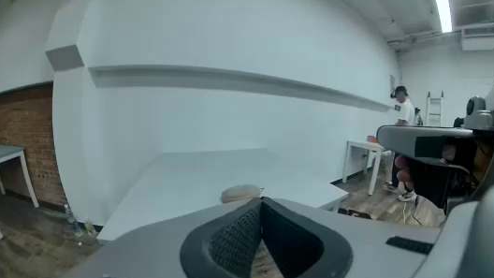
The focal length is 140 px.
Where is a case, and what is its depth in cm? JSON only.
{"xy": [241, 194], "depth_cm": 61.6}
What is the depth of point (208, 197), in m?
0.62
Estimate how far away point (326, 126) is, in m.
2.05
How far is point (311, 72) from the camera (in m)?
1.65
